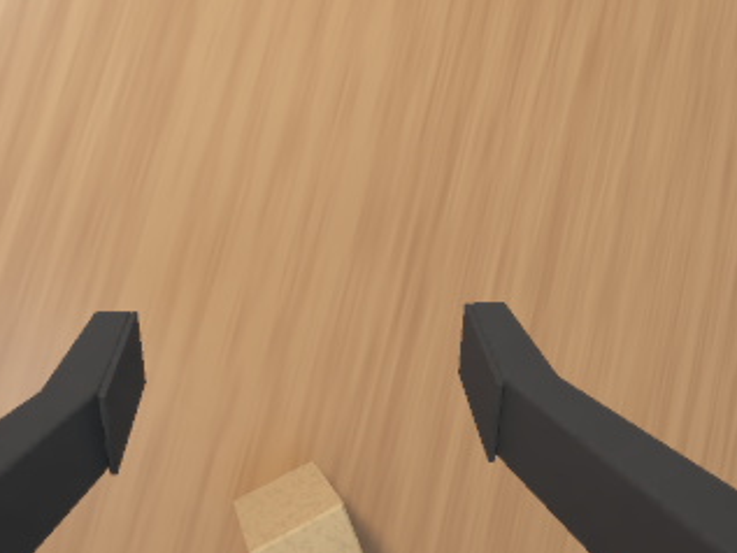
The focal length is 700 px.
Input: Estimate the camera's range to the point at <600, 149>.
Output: about 27.6 centimeters
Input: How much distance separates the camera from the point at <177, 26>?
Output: about 22.4 centimeters
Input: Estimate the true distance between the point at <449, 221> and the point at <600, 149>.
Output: about 7.1 centimeters
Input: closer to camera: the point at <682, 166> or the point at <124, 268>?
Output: the point at <124, 268>
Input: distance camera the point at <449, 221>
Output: about 25.8 centimeters
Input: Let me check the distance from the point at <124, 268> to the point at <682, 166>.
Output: about 22.1 centimeters
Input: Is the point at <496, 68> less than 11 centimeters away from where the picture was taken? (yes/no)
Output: no
